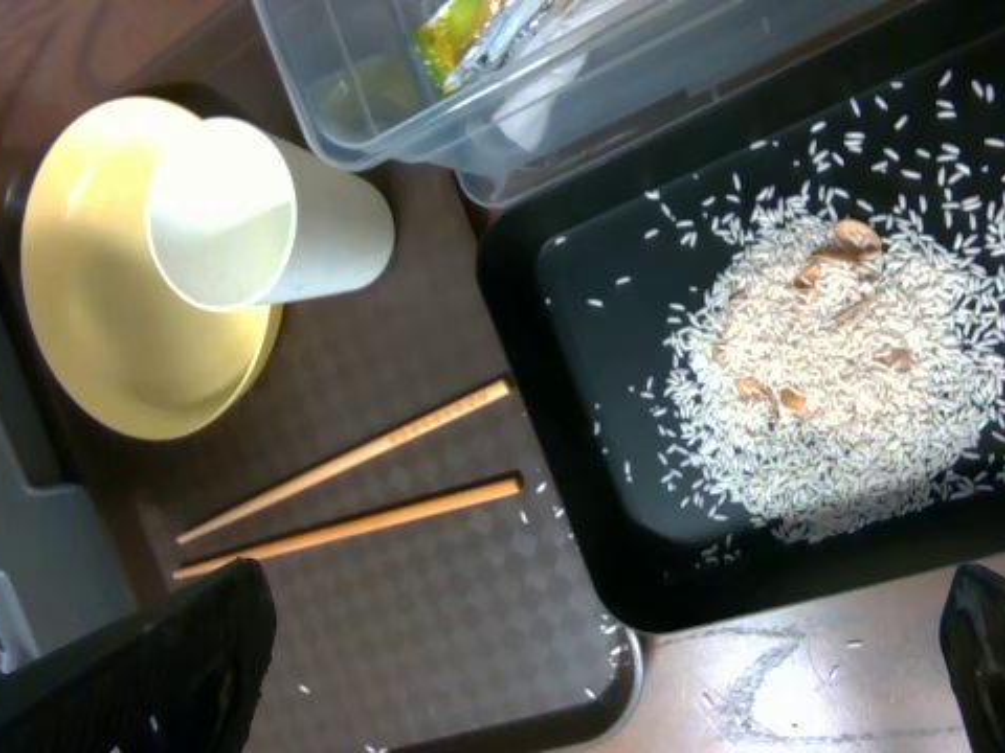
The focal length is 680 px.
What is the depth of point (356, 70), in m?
0.257
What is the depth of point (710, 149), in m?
0.282
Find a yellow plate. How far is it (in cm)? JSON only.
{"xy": [155, 362], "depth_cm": 39.2}
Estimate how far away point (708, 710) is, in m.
0.317
